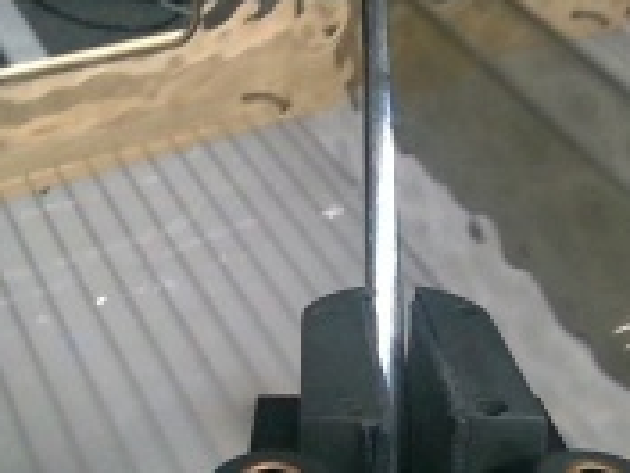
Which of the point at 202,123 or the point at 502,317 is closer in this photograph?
the point at 502,317

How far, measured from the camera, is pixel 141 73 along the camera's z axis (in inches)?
10.68

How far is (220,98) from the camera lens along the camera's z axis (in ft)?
0.95

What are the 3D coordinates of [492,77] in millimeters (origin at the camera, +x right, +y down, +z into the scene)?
(46, -41, 205)

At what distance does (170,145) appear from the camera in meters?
0.28

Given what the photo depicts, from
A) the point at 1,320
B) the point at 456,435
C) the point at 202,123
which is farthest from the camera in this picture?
the point at 202,123

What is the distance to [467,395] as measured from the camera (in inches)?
3.09

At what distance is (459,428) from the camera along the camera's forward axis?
75 millimetres

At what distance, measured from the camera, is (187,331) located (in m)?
0.22

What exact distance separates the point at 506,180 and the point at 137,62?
133mm

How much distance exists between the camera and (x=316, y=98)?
0.978ft

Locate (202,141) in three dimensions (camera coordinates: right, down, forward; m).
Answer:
(-0.040, -0.033, 0.282)

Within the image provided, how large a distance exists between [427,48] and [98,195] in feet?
0.38

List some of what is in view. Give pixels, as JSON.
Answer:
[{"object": "thin metal chopstick", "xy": [377, 145]}]

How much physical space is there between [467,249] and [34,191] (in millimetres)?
139

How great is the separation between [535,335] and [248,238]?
0.309ft

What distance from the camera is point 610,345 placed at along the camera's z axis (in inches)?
7.86

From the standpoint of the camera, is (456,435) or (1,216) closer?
(456,435)
